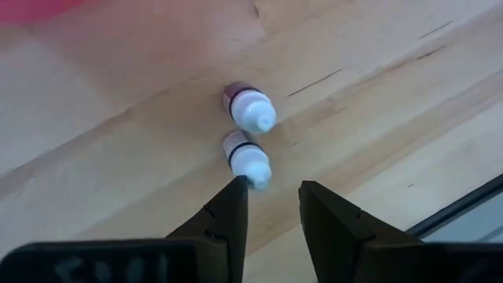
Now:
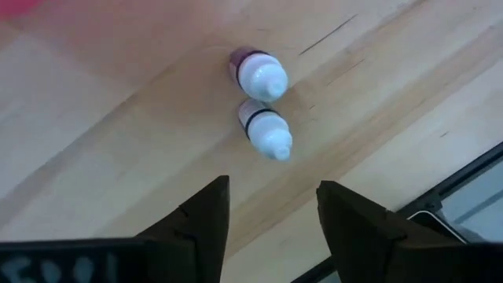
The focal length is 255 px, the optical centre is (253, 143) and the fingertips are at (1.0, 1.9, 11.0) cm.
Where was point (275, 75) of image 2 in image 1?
[265, 112]
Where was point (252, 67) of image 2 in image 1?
[245, 101]
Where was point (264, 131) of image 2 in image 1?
[246, 162]
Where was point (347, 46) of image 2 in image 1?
[331, 95]
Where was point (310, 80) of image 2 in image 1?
[295, 120]
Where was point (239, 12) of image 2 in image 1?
[238, 52]
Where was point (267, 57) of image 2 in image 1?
[259, 95]
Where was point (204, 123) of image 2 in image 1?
[190, 147]
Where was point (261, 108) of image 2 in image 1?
[245, 141]
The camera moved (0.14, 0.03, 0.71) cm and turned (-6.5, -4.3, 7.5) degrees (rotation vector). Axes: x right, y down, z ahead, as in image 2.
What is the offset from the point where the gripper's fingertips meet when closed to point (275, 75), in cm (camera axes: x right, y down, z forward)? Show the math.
Same point in image 1: (265, 112)
Lens distortion: small
Corrected for the turn = (265, 112) rotated by (6.5, 4.3, -7.5) degrees = (279, 79)
Disparity in x = 279 − 275 = 4 px, too small to triangulate
Estimated depth ≈ 9.3 cm
Right of the camera = (x − centre x) × depth ÷ focal length = (275 − 253) × 9.3 ÷ 255 = 0.8 cm
Down from the camera = (y − centre y) × depth ÷ focal length = (75 − 143) × 9.3 ÷ 255 = -2.5 cm
Offset = (right, down, depth) − fingertips = (0.8, -2.5, 9.3) − (1.0, 1.9, 11.0) = (-0.2, -4.4, -1.7) cm
Between the fingers? no
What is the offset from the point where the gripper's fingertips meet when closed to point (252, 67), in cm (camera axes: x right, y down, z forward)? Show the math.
Same point in image 1: (245, 101)
Lens distortion: small
Corrected for the turn = (245, 101) rotated by (6.5, 4.3, -7.5) degrees = (257, 71)
Disparity in x = 257 − 252 = 5 px, too small to triangulate
Estimated depth ≈ 9.6 cm
Right of the camera = (x − centre x) × depth ÷ focal length = (252 − 253) × 9.6 ÷ 255 = 0.0 cm
Down from the camera = (y − centre y) × depth ÷ focal length = (67 − 143) × 9.6 ÷ 255 = -2.9 cm
Offset = (right, down, depth) − fingertips = (0.0, -2.9, 9.6) − (1.0, 1.9, 11.0) = (-1.0, -4.8, -1.4) cm
Between the fingers? no
